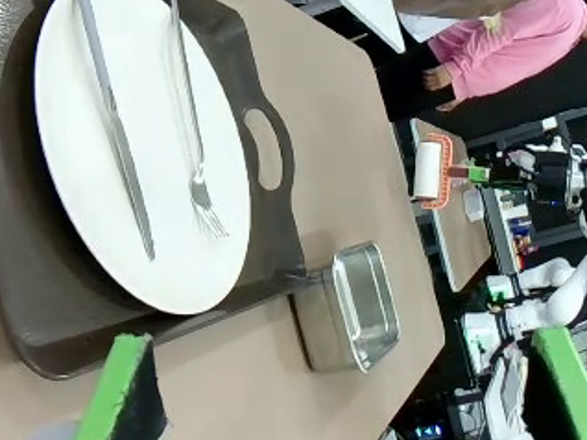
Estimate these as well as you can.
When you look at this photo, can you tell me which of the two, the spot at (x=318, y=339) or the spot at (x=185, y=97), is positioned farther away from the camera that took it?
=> The spot at (x=318, y=339)
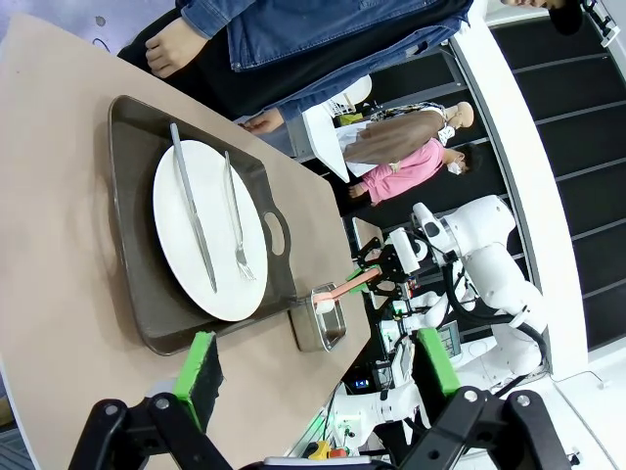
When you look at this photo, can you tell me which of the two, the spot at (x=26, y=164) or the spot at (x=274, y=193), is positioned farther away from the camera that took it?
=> The spot at (x=274, y=193)
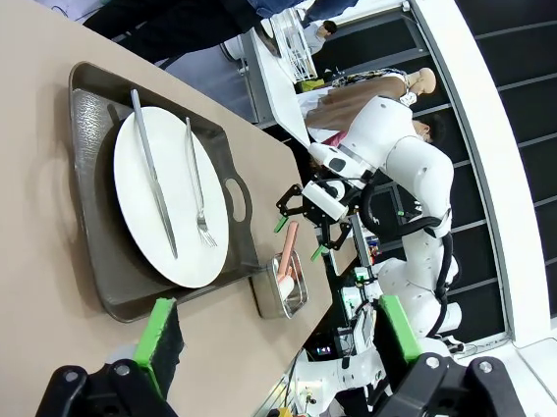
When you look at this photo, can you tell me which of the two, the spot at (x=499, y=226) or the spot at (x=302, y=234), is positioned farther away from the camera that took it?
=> The spot at (x=499, y=226)
